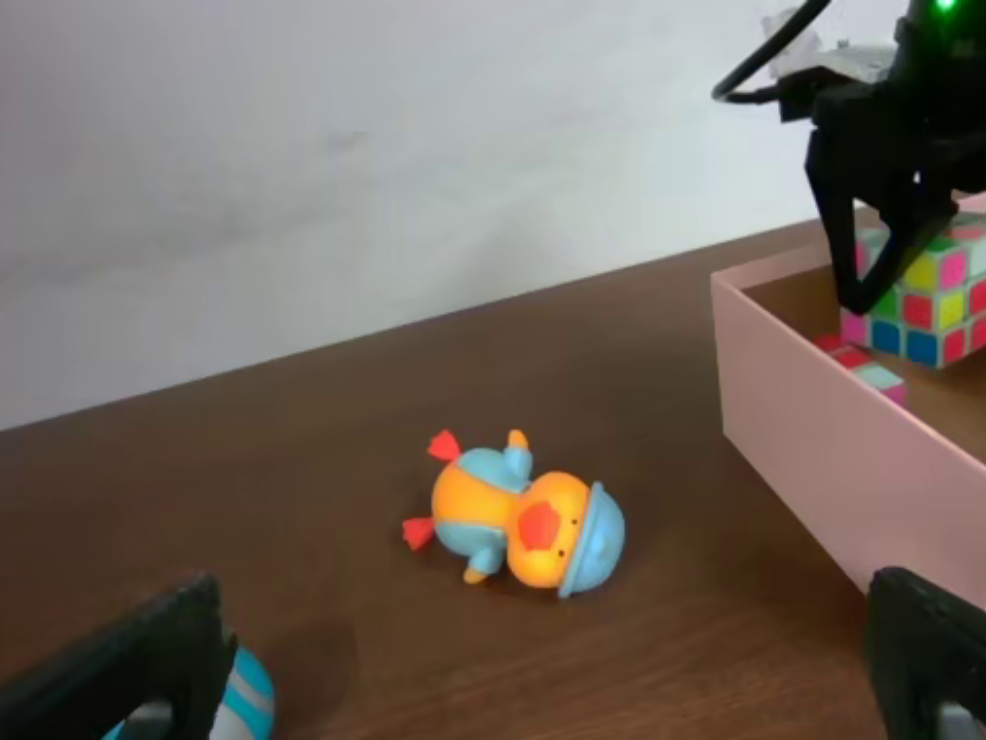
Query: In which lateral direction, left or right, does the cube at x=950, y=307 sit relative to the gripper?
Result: right
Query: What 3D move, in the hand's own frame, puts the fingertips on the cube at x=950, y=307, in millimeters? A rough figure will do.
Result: 177 millimetres right, 32 millimetres down, 208 millimetres forward
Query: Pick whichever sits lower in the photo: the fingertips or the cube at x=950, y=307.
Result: the fingertips
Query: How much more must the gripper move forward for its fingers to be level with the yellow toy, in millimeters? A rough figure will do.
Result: 161 millimetres
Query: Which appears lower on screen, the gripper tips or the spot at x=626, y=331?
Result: the gripper tips
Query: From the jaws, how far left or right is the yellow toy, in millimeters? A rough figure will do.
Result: 4 millimetres left
